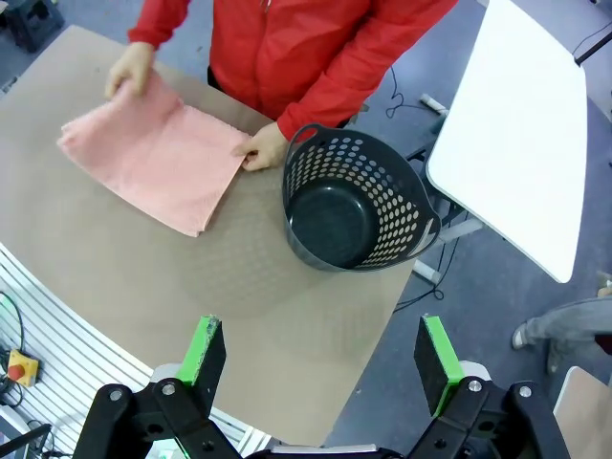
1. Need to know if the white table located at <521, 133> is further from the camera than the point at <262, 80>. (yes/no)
Yes.
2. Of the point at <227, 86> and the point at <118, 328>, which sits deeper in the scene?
The point at <227, 86>.
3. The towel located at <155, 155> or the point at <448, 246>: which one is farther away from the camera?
The point at <448, 246>.
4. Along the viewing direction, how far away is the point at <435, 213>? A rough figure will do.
21 inches.
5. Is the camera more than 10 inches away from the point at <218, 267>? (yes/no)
Yes.
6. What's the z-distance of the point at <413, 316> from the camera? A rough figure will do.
65 inches.
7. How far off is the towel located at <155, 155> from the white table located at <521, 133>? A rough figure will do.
42 inches.
